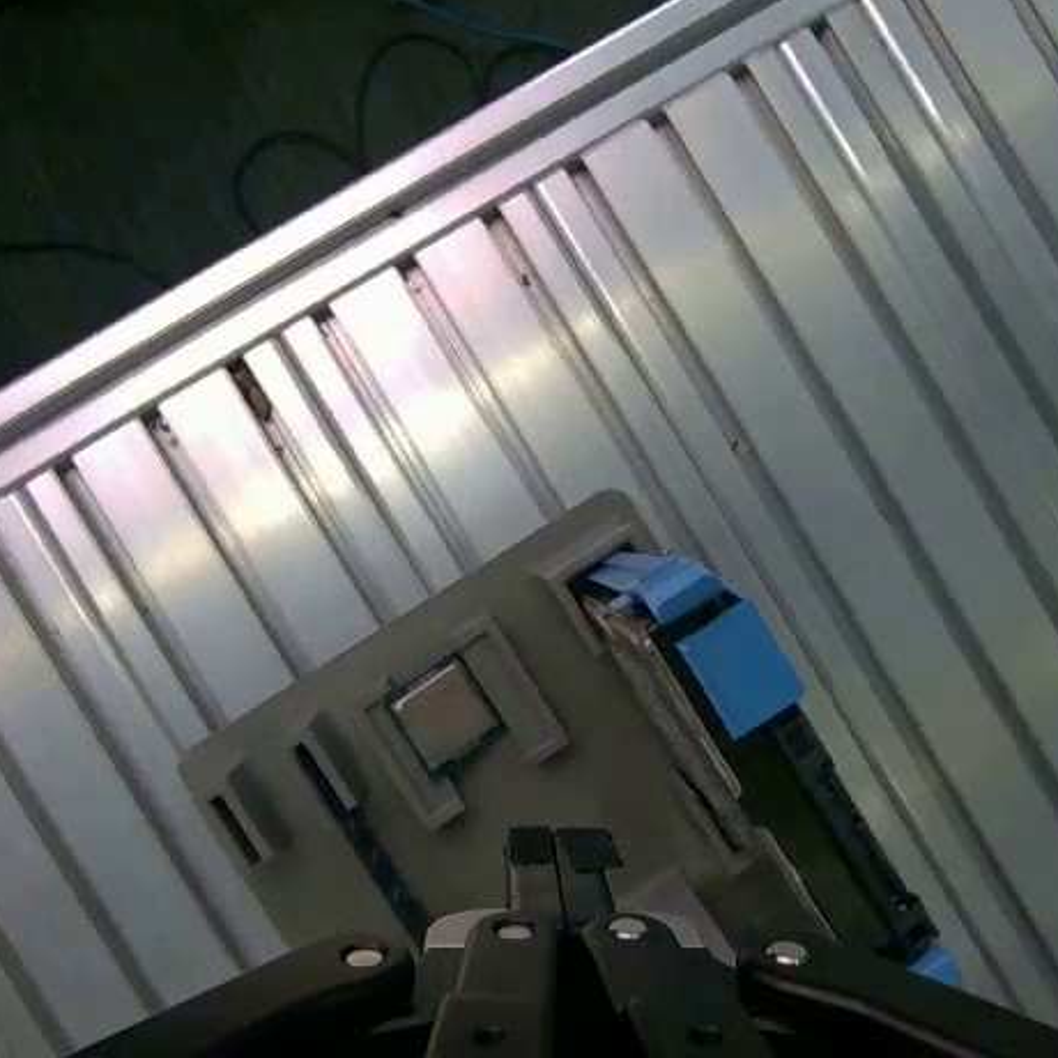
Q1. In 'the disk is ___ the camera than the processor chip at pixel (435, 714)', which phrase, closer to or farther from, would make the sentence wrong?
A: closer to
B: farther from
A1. B

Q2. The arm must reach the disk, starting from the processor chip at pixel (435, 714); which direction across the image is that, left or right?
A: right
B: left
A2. A

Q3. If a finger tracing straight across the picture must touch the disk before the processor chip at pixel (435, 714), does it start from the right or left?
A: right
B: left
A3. A

